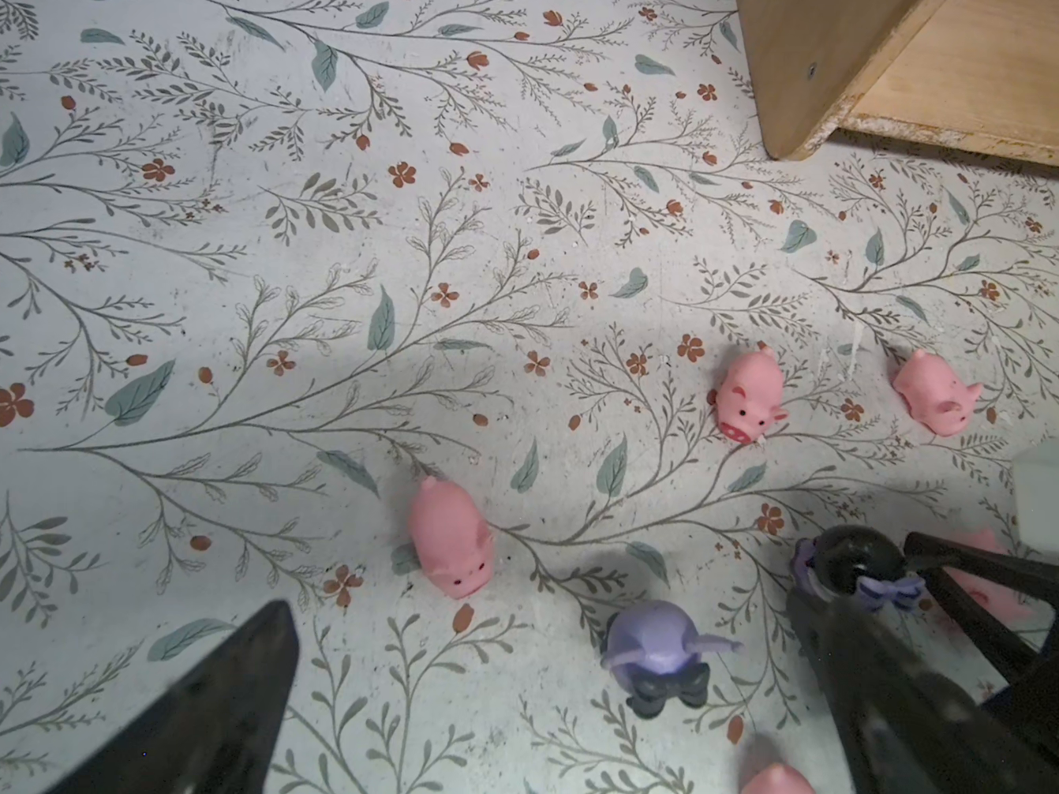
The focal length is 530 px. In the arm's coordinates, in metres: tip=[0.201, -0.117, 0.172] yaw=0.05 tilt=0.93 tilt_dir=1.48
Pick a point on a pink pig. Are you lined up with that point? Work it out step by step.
Pink pig: pixel (450, 529)
Spot straight below the gripper: (486, 614)
Gap right in the picture ≈ -0.019 m
Gap up in the picture ≈ 0.031 m
Picture right, in the arm's axes = (cos(yaw), sin(yaw)) = (cos(0.05), sin(0.05)) = (0.999, 0.050)
Picture up, in the arm's axes = (-sin(yaw), cos(yaw)) = (-0.050, 0.999)
Move = gap right × picture right + gap up × picture up = -0.019 × (0.999, 0.050) + 0.031 × (-0.050, 0.999) = (-0.021, 0.030) m
Goal = tip + move = (0.201, -0.117) + (-0.021, 0.030) = (0.180, -0.087) m
Distance to move = √((-0.021)² + 0.030²) = 0.037 m
Lined up (within 0.02 m)? 0.037 ≥ 0.02, so no
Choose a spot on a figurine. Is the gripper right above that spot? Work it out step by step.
Figurine: pixel (655, 647)
Spot straight below the gripper: (486, 614)
Gap right in the picture ≈ 0.061 m
Gap up in the picture ≈ -0.010 m
Picture right, in the arm's axes = (cos(yaw), sin(yaw)) = (cos(0.05), sin(0.05)) = (0.999, 0.050)
Picture up, in the arm's axes = (-sin(yaw), cos(yaw)) = (-0.050, 0.999)
Move = gap right × picture right + gap up × picture up = 0.061 × (0.999, 0.050) + (-0.010) × (-0.050, 0.999) = (0.061, -0.007) m
Goal = tip + move = (0.201, -0.117) + (0.061, -0.007) = (0.262, -0.124) m
Distance to move = √(0.061² + (-0.007)²) = 0.061 m
Lined up (within 0.02 m)? 0.061 ≥ 0.02, so no
